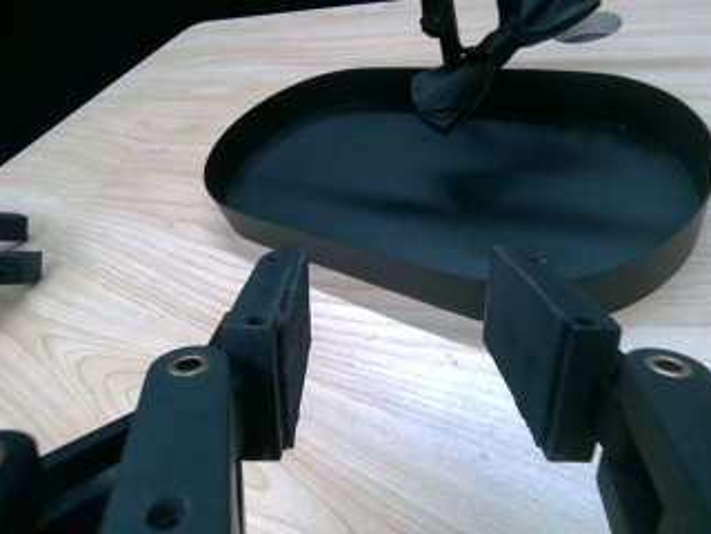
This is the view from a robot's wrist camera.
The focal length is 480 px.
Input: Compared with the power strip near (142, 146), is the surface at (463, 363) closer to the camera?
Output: Not visible
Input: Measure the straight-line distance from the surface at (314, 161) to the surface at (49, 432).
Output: 22.6 cm
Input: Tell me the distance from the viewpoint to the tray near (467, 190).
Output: 27.3 cm
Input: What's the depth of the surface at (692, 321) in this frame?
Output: 18.6 cm
